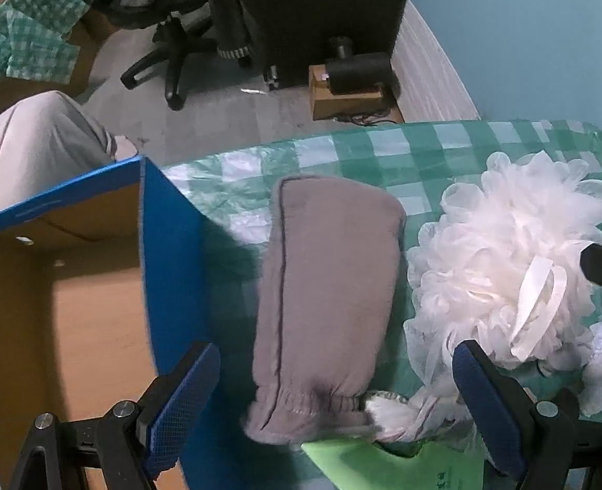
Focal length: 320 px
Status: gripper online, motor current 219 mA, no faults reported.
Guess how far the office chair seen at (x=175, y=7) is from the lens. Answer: 735 mm
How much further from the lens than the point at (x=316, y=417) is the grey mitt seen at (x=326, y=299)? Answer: 31 mm
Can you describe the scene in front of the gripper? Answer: A table covered with a cloth holds a grey fabric item, a fluffy white bath puff and something bright green, with an open blue-sided box on the left. The gripper's two dark fingers reach in from the bottom corners. Beyond the table there is a floor with a chair base, and part of a seated person's leg shows on the left.
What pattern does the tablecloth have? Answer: It has a green and white checked pattern.
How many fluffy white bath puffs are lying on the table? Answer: There is one fluffy white bath puff.
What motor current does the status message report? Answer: 219 mA
